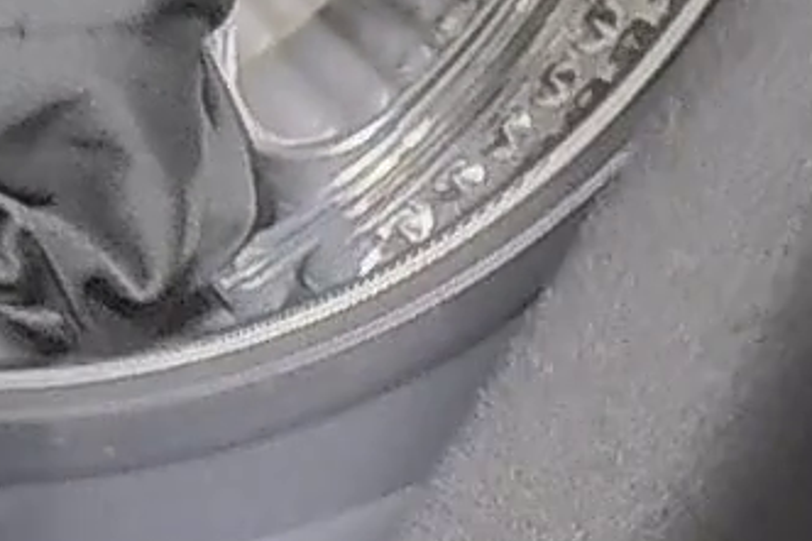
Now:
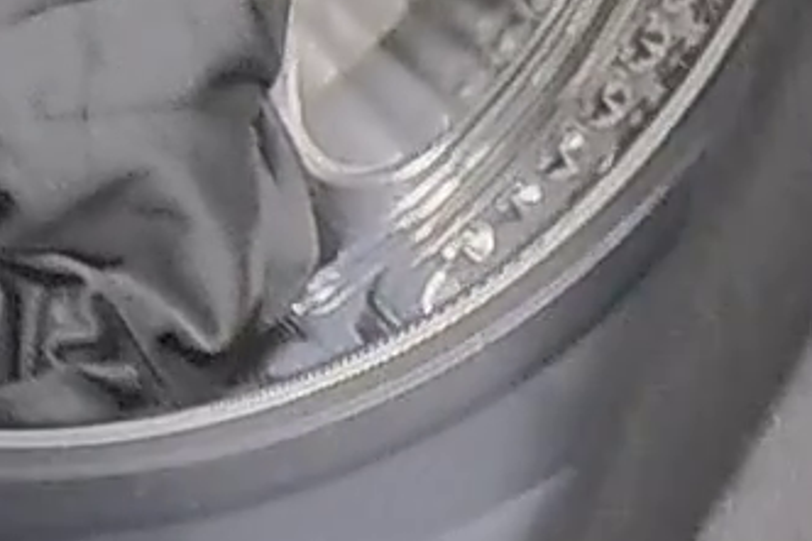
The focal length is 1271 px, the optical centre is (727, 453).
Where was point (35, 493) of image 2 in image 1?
out of view
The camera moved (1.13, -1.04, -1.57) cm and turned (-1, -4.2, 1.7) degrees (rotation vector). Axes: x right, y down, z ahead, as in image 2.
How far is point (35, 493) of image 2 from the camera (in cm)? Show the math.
Same point in image 1: out of view, so can't triangulate
Depth by eye ~ 23.6 cm
